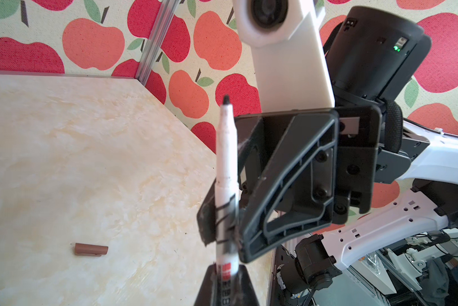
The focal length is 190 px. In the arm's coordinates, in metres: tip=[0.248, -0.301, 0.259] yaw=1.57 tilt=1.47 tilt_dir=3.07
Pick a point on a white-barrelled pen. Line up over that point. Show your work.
White-barrelled pen: at (227, 196)
Spot straight below the gripper: (226, 272)
Offset right in the image ≈ -0.022 m
Offset up in the image ≈ 0.010 m
Image right, in the arm's axes = (cos(yaw), sin(yaw)) = (cos(1.57), sin(1.57)) = (0.001, 1.000)
Image up, in the arm's axes = (-sin(yaw), cos(yaw)) = (-1.000, 0.001)
Move = offset right × image right + offset up × image up = -0.022 × (0.001, 1.000) + 0.010 × (-1.000, 0.001) = (-0.010, -0.022) m
Target = tip + move = (0.248, -0.301) + (-0.010, -0.022) = (0.238, -0.323) m
Distance to move = √((-0.010)² + (-0.022)²) = 0.024 m
Already lined up (within 0.02 m)? 0.024 ≥ 0.02, so no
